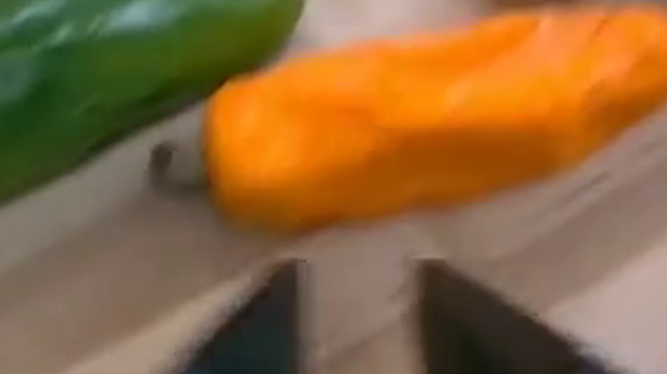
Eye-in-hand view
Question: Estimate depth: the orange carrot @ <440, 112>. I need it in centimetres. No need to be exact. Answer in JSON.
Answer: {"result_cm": 17}

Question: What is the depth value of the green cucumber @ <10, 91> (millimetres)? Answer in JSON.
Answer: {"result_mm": 173}

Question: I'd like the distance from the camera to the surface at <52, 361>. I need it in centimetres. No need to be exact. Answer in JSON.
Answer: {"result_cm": 19}

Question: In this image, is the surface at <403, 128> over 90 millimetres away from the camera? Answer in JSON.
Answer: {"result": true}

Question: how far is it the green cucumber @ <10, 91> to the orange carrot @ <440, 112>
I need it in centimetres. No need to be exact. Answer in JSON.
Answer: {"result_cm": 10}

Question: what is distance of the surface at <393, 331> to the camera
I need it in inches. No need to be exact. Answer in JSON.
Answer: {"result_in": 7}

